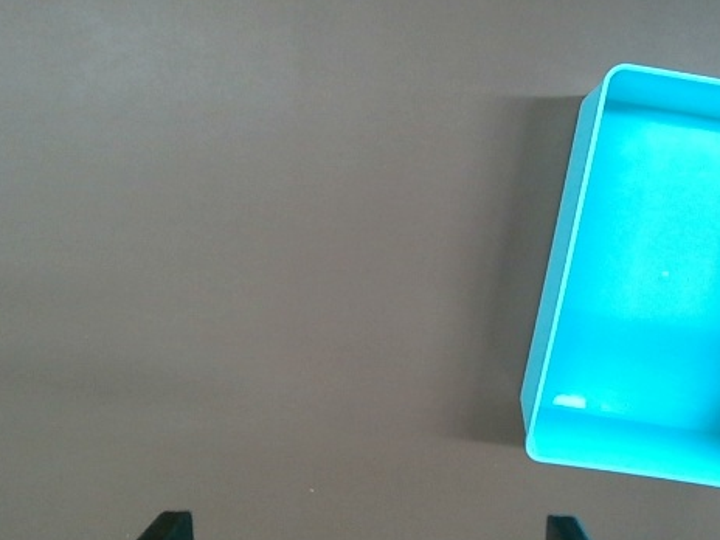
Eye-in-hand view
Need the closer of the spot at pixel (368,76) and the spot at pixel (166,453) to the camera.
The spot at pixel (368,76).
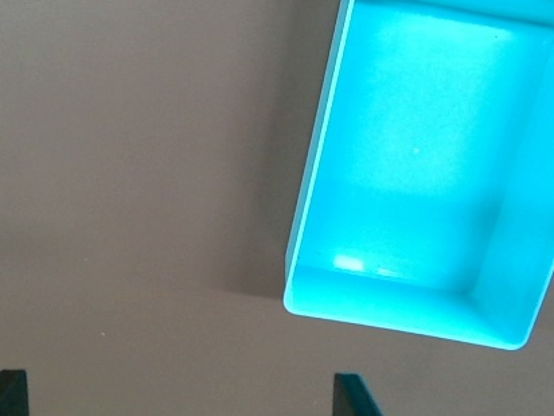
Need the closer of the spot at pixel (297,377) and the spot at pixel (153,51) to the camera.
The spot at pixel (153,51).
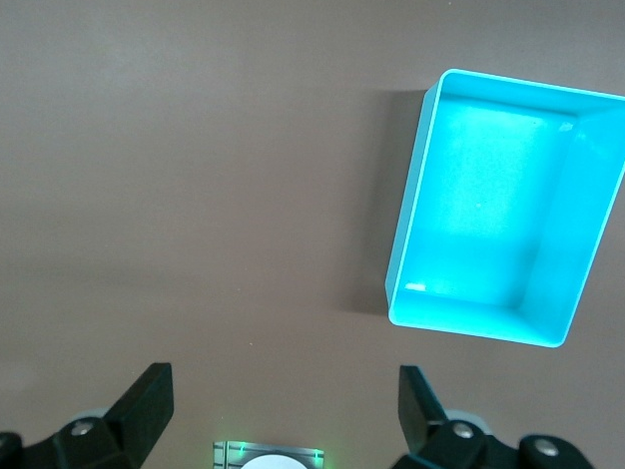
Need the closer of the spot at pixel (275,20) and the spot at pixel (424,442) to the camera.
The spot at pixel (424,442).
